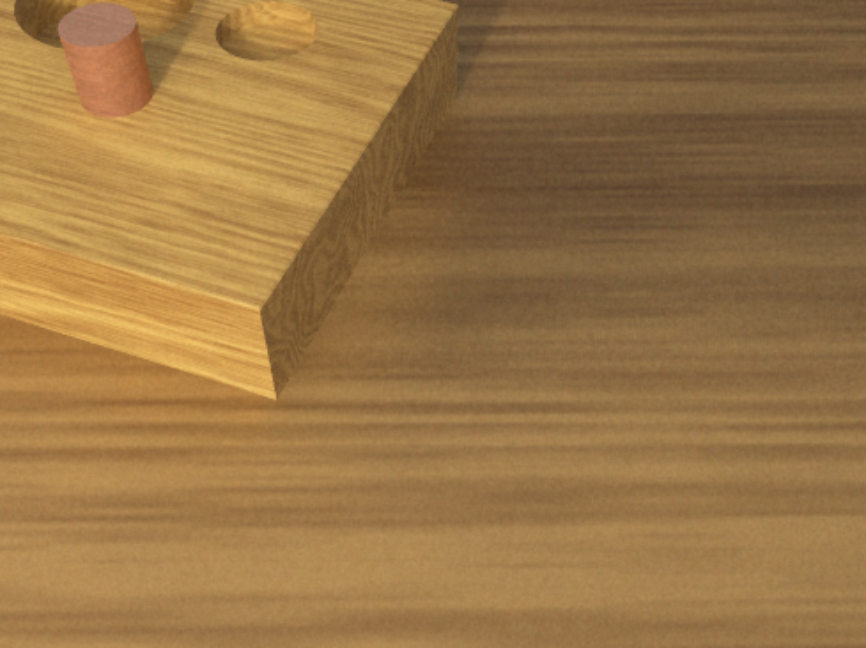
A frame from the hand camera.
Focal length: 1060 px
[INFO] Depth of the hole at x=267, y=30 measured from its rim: 0.7 centimetres
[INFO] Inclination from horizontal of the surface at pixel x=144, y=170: 0°
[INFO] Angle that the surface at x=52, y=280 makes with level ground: 90°
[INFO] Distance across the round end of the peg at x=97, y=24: 1.9 centimetres
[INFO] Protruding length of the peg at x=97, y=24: 2.0 centimetres
